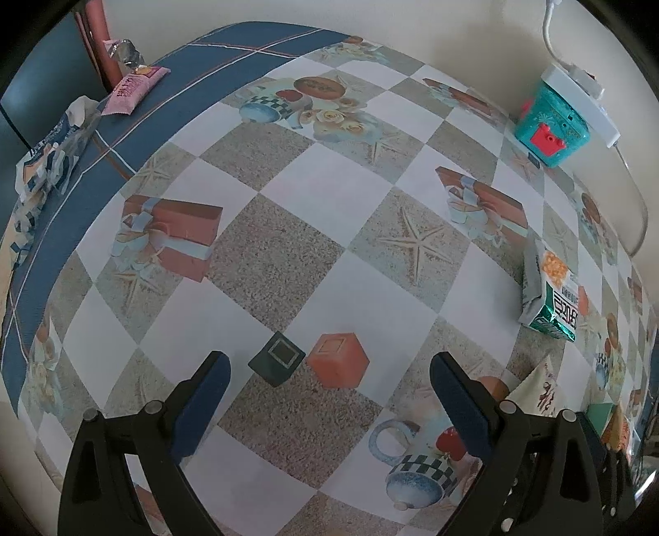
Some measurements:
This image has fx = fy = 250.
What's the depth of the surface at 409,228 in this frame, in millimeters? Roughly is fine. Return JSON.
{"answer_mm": 153}
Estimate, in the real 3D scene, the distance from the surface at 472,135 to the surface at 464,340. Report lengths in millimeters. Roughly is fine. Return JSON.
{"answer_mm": 202}
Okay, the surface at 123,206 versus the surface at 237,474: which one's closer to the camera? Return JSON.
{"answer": "surface at 237,474"}
